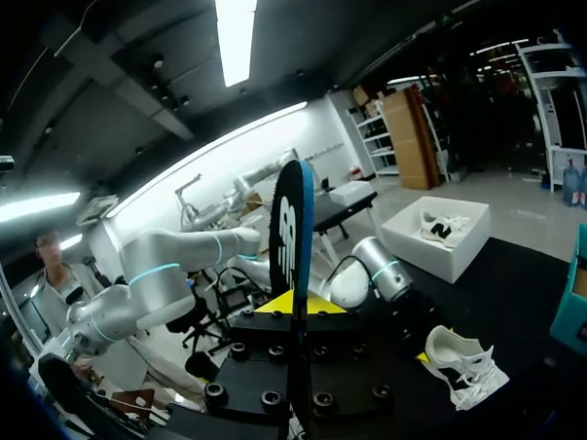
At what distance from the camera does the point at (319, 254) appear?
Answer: 279.7 centimeters
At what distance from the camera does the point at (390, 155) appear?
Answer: 467.0 centimeters
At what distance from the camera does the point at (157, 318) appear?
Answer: 29.4 centimeters
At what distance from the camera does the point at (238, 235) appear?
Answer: 63.9 centimeters
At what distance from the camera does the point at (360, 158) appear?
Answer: 495.6 centimeters
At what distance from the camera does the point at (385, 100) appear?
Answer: 307.2 centimeters
